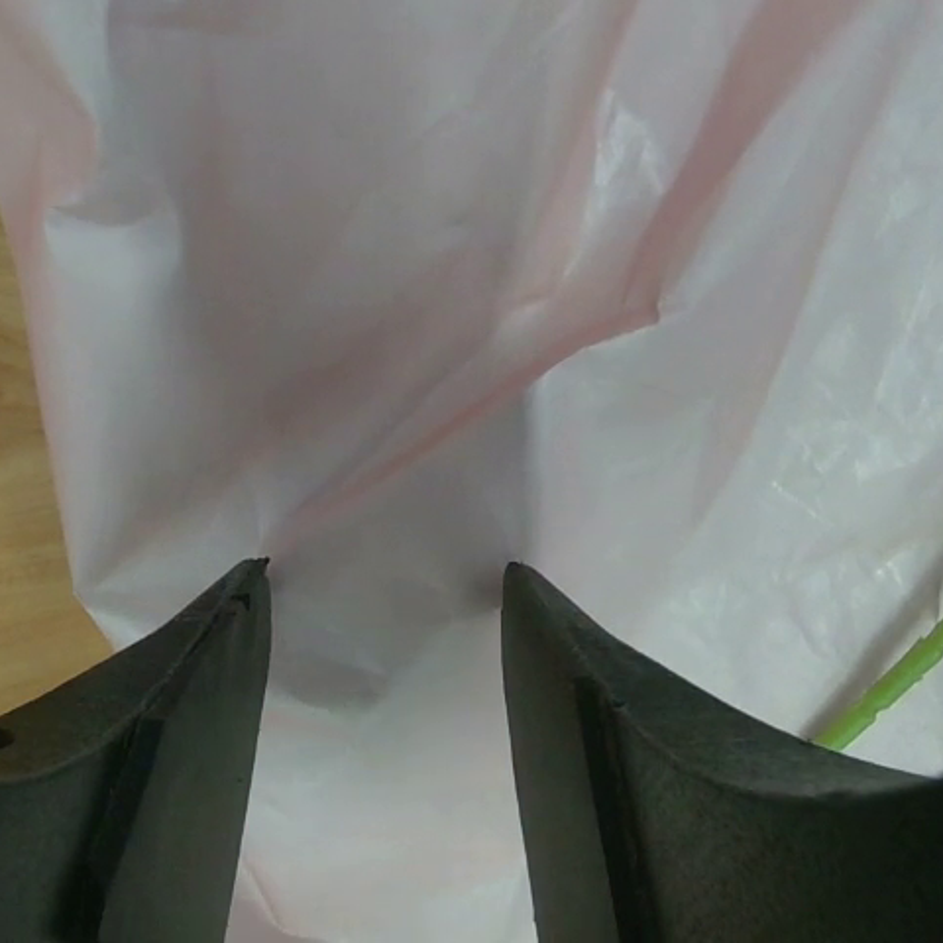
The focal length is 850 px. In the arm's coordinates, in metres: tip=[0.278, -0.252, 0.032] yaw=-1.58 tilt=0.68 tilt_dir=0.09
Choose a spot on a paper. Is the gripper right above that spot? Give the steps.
Paper: pixel (661, 295)
Spot straight below the gripper: (388, 555)
Gap right in the image ≈ 0.048 m
Gap up in the image ≈ 0.049 m
Image right, in the arm's axes = (cos(yaw), sin(yaw)) = (cos(-1.58), sin(-1.58)) = (-0.009, -1.000)
Image up, in the arm's axes = (-sin(yaw), cos(yaw)) = (1.000, -0.009)
Move = gap right * image right + gap up * image up = 0.048 * (-0.009, -1.000) + 0.049 * (1.000, -0.009) = (0.049, -0.048) m
New position = tip + move = (0.278, -0.252) + (0.049, -0.048) = (0.327, -0.300) m
Length of the move = sqrt(0.049^2 + (-0.048)^2) = 0.069 m
Lined up (within 0.02 m)? 0.069 >= 0.02, so no
